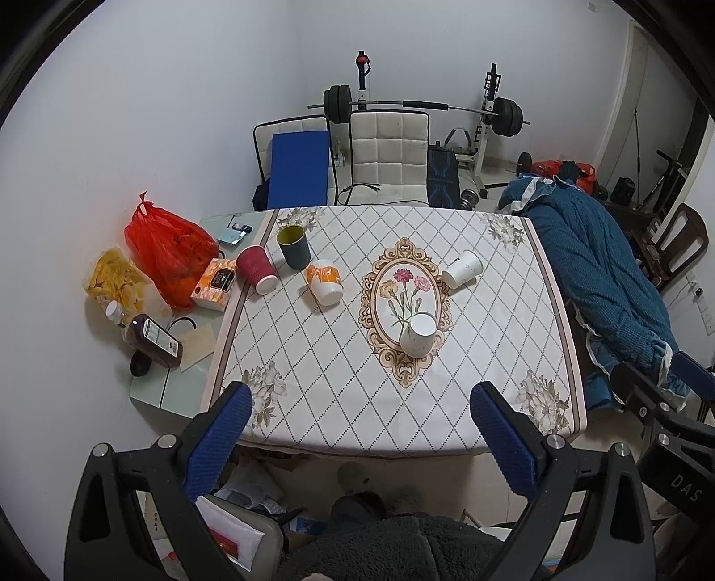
the depth at the orange box?
64.0 cm.
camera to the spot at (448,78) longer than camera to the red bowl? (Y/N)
There isn't a red bowl in this view.
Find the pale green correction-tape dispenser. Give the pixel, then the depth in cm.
There isn't a pale green correction-tape dispenser in this view.
Which of the two, the spot at (179,322) or the spot at (421,98), is further from the camera?
Looks like the spot at (421,98).
the depth at the sauce bottle?
It's roughly 48.0 cm from the lens.
What is the distance between the camera and the spot at (261,156)?
Its depth is about 126.4 cm.
Estimate how far from the lens the red bag near (168,250) is.
59.1 cm.
The orange-and-white cup is less than 50 cm from camera, true? (Y/N)
N
